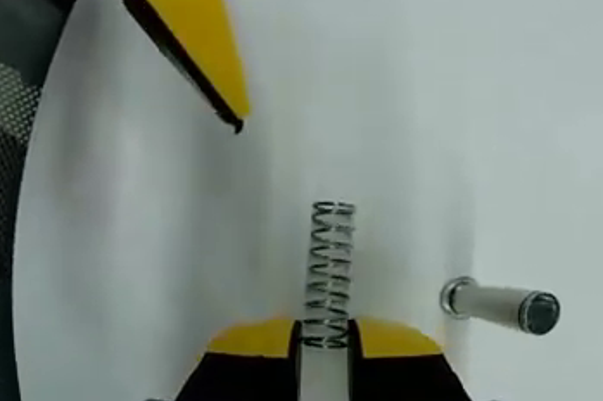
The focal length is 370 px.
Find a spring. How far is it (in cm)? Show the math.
Position in the image: (334, 218)
Edges: (308, 273), (349, 276)
Size in pixels = sqrt((349 - 308)^2 + (276 - 273)^2) = 41 px
Real size ≈ 1.5 cm
Depth = focal length * real size / size in pixels = 370 * 1.5 / 41 = 13.5 cm
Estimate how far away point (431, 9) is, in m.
0.164
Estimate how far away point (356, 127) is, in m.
0.147
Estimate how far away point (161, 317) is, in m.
0.126
